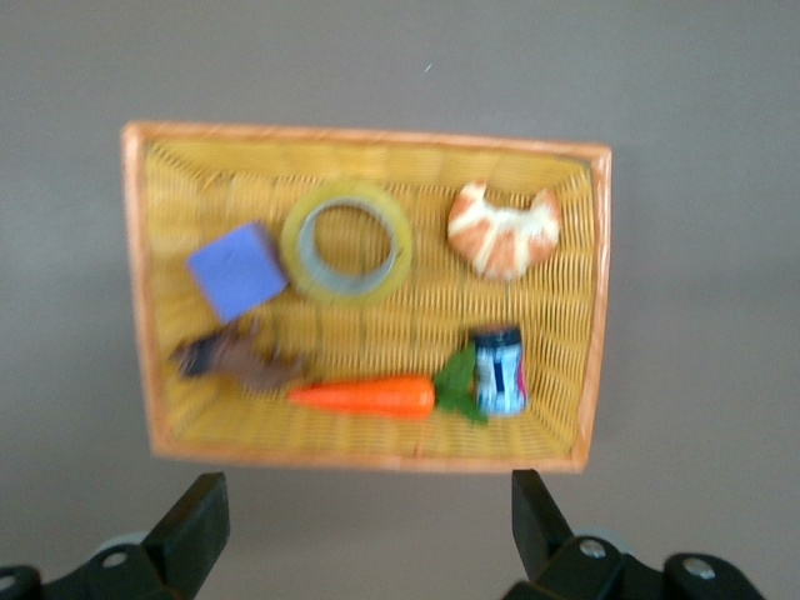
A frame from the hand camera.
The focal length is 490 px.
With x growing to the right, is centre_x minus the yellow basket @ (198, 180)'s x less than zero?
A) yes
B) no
B
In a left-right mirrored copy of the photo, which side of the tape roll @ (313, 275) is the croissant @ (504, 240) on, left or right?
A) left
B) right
A
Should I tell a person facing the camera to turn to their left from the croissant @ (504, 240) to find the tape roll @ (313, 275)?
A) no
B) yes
A
